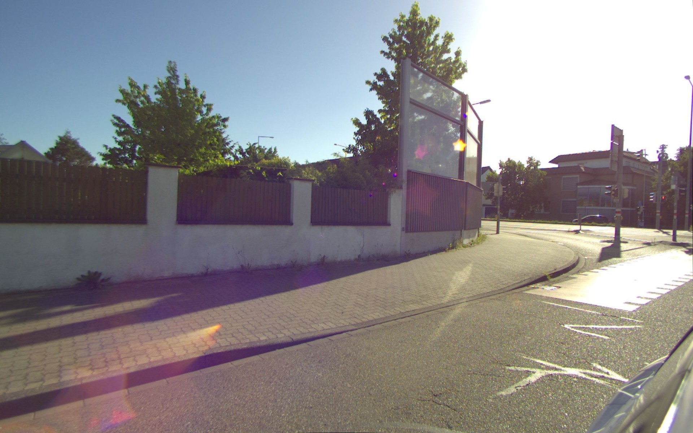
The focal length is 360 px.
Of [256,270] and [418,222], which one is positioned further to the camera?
[418,222]

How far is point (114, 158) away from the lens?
13913 mm

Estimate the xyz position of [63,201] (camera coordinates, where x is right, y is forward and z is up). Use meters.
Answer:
(-4.45, 5.73, 0.17)

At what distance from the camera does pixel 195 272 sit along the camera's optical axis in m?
6.87

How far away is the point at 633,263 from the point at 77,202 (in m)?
14.0

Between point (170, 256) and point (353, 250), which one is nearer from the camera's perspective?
point (170, 256)

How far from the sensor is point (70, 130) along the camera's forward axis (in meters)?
20.0

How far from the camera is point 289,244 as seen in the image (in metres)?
8.11

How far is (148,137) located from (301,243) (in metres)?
4.00

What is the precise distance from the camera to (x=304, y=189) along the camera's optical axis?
327 inches

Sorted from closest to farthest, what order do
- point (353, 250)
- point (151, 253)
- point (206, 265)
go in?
point (151, 253) < point (206, 265) < point (353, 250)

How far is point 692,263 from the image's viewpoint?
35.4ft

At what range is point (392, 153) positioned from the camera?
12591mm

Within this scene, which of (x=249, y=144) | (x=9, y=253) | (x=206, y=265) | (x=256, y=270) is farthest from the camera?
(x=249, y=144)

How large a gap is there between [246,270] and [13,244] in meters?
3.64

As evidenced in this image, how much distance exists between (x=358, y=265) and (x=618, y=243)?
49.2 feet

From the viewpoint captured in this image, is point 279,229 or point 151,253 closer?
point 151,253

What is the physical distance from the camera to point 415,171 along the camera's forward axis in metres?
10.6

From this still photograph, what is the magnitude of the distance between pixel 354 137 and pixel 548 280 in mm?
8124

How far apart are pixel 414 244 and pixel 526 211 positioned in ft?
185

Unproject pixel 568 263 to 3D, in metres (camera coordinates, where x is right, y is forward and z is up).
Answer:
(6.30, 9.96, -1.38)

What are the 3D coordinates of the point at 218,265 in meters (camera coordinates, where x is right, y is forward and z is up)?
(-2.47, 7.18, -1.03)

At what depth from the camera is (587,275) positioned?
28.4ft
